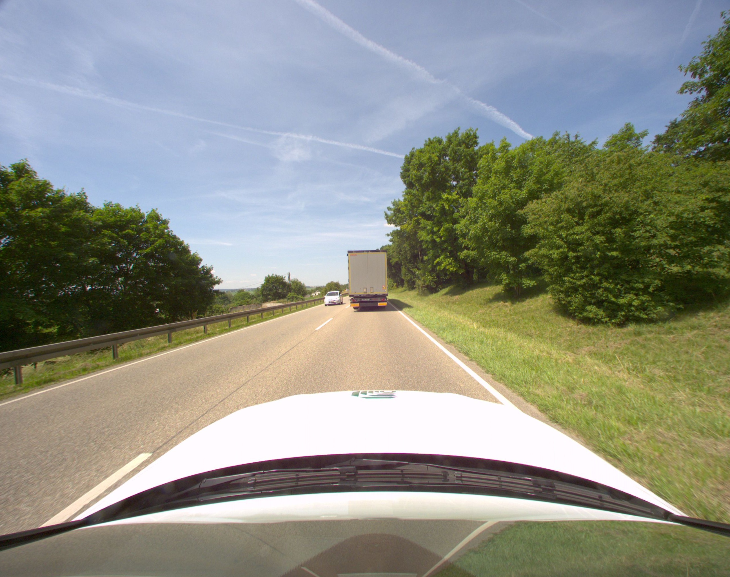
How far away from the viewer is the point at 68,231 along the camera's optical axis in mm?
15491

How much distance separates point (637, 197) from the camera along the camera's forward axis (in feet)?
22.5

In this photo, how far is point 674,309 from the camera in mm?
7554

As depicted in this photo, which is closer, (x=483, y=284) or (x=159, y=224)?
(x=159, y=224)

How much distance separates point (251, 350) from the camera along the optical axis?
7.33 meters

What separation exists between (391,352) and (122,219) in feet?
73.3

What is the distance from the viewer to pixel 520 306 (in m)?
14.6

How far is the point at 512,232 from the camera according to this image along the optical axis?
49.0 feet

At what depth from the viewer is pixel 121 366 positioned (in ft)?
21.6

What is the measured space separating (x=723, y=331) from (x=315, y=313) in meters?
17.2

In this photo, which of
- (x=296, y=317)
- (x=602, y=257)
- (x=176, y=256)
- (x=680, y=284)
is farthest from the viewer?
(x=176, y=256)

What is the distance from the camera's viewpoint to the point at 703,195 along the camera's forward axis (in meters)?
6.81

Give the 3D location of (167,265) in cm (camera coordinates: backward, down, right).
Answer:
(-2026, -159, -1506)

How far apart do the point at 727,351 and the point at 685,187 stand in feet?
14.4

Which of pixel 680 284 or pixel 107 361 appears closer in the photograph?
pixel 107 361

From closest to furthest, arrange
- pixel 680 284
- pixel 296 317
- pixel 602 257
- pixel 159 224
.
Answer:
pixel 602 257
pixel 680 284
pixel 296 317
pixel 159 224

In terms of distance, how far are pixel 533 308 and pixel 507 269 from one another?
4.00 meters

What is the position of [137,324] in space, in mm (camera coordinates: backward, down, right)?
(-20934, 2806, -17844)

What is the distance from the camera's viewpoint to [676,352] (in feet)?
18.7

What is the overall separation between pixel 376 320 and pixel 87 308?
20.8 m

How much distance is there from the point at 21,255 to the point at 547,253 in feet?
77.2

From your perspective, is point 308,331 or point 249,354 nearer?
point 249,354

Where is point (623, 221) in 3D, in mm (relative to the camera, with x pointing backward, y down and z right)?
(-9146, -2143, 8471)
